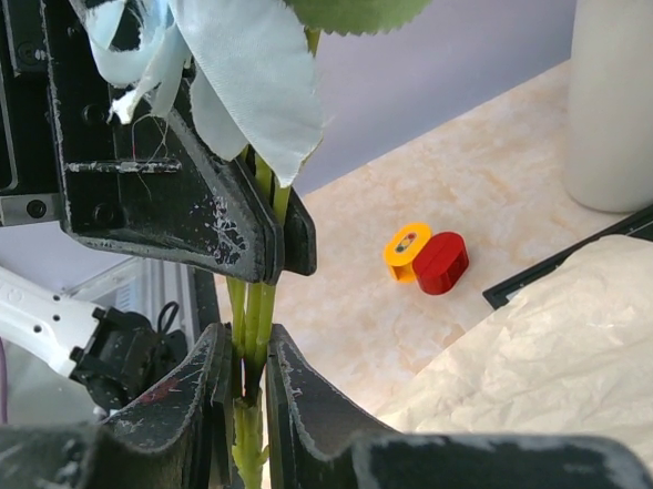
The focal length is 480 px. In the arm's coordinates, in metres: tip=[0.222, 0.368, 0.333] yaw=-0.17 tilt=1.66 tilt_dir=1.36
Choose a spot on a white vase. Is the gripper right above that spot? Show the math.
White vase: at (639, 34)
Spot straight below the gripper: (249, 334)
Error right in the image ≈ 0.256 m
Error up in the image ≈ 0.273 m
Image right, in the arm's axes = (cos(yaw), sin(yaw)) = (cos(-0.17), sin(-0.17)) = (0.986, -0.169)
Image up, in the arm's axes = (-sin(yaw), cos(yaw)) = (0.169, 0.986)
Move = error right × image right + error up × image up = 0.256 × (0.986, -0.169) + 0.273 × (0.169, 0.986) = (0.299, 0.226) m
Target = tip + move = (0.222, 0.368) + (0.299, 0.226) = (0.521, 0.594) m
Length of the move = √(0.299² + 0.226²) = 0.375 m
Lined up (within 0.02 m)? 0.375 ≥ 0.02, so no
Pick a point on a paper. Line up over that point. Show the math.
Paper: at (599, 358)
Spot straight below the gripper: (249, 334)
Error right in the image ≈ 0.166 m
Error up in the image ≈ 0.120 m (measured in the arm's xy plane; from this camera angle, the point appears below the landing spot)
Image right, in the arm's axes = (cos(yaw), sin(yaw)) = (cos(-0.17), sin(-0.17)) = (0.986, -0.169)
Image up, in the arm's axes = (-sin(yaw), cos(yaw)) = (0.169, 0.986)
Move = error right × image right + error up × image up = 0.166 × (0.986, -0.169) + 0.120 × (0.169, 0.986) = (0.184, 0.090) m
Target = tip + move = (0.222, 0.368) + (0.184, 0.090) = (0.406, 0.458) m
Length of the move = √(0.184² + 0.090²) = 0.205 m
Lined up already (within 0.02 m)? 0.205 ≥ 0.02, so no
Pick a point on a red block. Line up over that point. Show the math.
Red block: at (439, 265)
Spot straight below the gripper: (249, 334)
Error right in the image ≈ 0.081 m
Error up in the image ≈ 0.259 m
Image right, in the arm's axes = (cos(yaw), sin(yaw)) = (cos(-0.17), sin(-0.17)) = (0.986, -0.169)
Image up, in the arm's axes = (-sin(yaw), cos(yaw)) = (0.169, 0.986)
Move = error right × image right + error up × image up = 0.081 × (0.986, -0.169) + 0.259 × (0.169, 0.986) = (0.124, 0.242) m
Target = tip + move = (0.222, 0.368) + (0.124, 0.242) = (0.346, 0.610) m
Length of the move = √(0.124² + 0.242²) = 0.272 m
Lined up already (within 0.02 m)? 0.272 ≥ 0.02, so no
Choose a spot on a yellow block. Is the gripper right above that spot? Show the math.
Yellow block: at (404, 247)
Spot straight below the gripper: (249, 334)
Error right in the image ≈ 0.053 m
Error up in the image ≈ 0.298 m
Image right, in the arm's axes = (cos(yaw), sin(yaw)) = (cos(-0.17), sin(-0.17)) = (0.986, -0.169)
Image up, in the arm's axes = (-sin(yaw), cos(yaw)) = (0.169, 0.986)
Move = error right × image right + error up × image up = 0.053 × (0.986, -0.169) + 0.298 × (0.169, 0.986) = (0.103, 0.285) m
Target = tip + move = (0.222, 0.368) + (0.103, 0.285) = (0.325, 0.653) m
Length of the move = √(0.103² + 0.285²) = 0.303 m
Lined up (within 0.02 m)? 0.303 ≥ 0.02, so no
